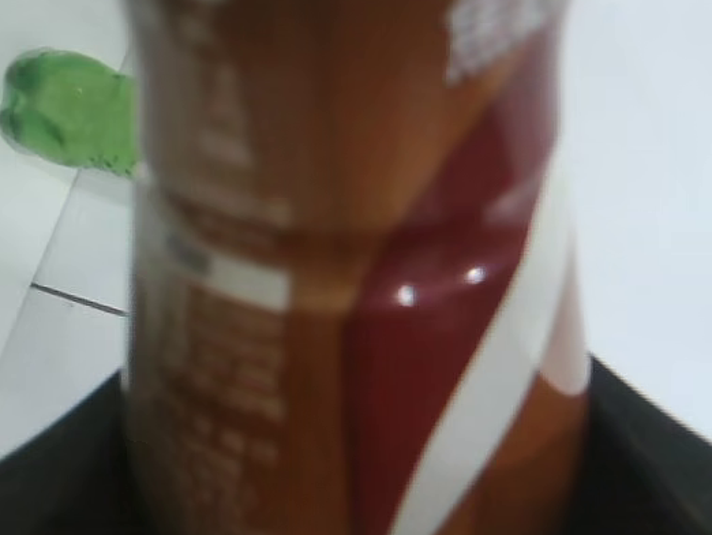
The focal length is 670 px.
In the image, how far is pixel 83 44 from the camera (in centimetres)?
42.0

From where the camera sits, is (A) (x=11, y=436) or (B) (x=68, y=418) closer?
(B) (x=68, y=418)

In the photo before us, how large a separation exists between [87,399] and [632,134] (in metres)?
0.54

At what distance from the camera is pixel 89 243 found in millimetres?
478

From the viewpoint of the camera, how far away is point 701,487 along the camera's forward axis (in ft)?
0.23

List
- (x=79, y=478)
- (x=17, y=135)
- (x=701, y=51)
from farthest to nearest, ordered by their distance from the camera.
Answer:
(x=701, y=51)
(x=17, y=135)
(x=79, y=478)

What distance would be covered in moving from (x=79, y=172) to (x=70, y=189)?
14 millimetres

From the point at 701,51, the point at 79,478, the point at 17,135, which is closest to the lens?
the point at 79,478

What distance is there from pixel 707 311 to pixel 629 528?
0.57 metres

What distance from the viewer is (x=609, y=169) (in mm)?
554

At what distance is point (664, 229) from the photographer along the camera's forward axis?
56.5 centimetres

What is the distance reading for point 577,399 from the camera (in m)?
0.09

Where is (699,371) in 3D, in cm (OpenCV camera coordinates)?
(30.0, 9.1, 58.9)

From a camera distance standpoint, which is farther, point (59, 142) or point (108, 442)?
point (59, 142)

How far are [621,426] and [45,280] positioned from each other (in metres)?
0.45

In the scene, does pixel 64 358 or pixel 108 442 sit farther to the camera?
pixel 64 358

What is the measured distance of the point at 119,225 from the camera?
481mm

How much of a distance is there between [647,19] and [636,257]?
7.64 inches

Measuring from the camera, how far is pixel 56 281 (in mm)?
470

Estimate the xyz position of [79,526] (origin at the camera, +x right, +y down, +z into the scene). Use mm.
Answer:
(-29, 28, 74)

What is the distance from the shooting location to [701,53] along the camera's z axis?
0.53m

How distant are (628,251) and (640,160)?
0.08 metres

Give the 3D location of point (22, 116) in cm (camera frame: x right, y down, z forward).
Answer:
(-18.5, -8.4, 37.5)
